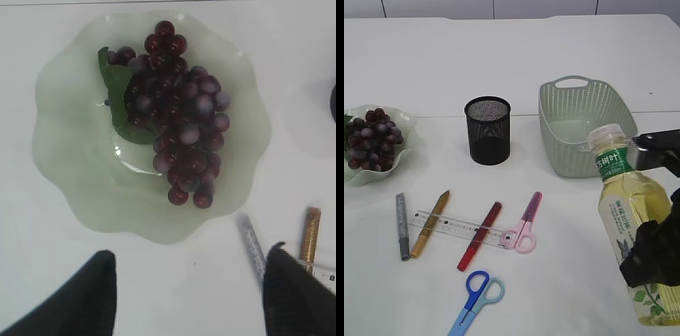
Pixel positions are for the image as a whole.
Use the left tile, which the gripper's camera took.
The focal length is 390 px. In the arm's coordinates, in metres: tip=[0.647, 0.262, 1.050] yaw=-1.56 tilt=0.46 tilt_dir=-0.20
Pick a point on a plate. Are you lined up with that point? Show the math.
Plate: at (73, 181)
Going straight down, the gripper lands at: (159, 232)
Offset right in the image ≈ -0.080 m
Offset up in the image ≈ 0.045 m
Image right, in the arm's axes = (cos(yaw), sin(yaw)) = (cos(-1.56), sin(-1.56)) = (0.011, -1.000)
Image up, in the arm's axes = (-sin(yaw), cos(yaw)) = (1.000, 0.011)
Move = offset right × image right + offset up × image up = -0.080 × (0.011, -1.000) + 0.045 × (1.000, 0.011) = (0.044, 0.080) m
Target = tip + move = (0.647, 0.262) + (0.044, 0.080) = (0.691, 0.342) m
Distance to move = √(0.044² + 0.080²) = 0.091 m
Lined up (within 0.02 m)? 0.091 ≥ 0.02, so no
